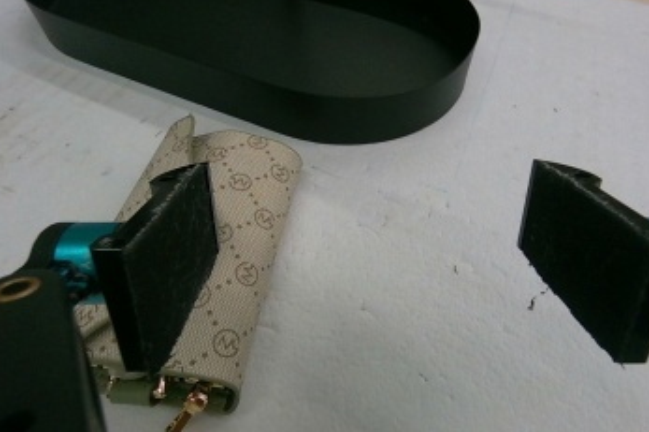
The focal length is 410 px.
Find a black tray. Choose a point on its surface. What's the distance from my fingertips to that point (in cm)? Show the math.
Where the fingertips would meet: pixel (368, 230), depth ~ 11.2 cm
Black tray: pixel (330, 62), depth ~ 25.2 cm
Forward = object depth - fingertip depth = 25.2 - 11.2 = 14.0 cm
Right of the fingertips ~ -1.2 cm
Down from the fingertips ~ -9.6 cm
Straight-line distance = sqrt(forward**2 + right**2 + down**2) = sqrt(14.0**2 + (-1.2)**2 + (-9.6)**2) = 17.0 cm
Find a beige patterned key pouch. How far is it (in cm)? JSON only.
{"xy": [255, 165], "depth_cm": 16.7}
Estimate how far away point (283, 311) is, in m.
0.15
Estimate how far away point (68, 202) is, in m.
0.18
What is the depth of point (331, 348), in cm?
14.6
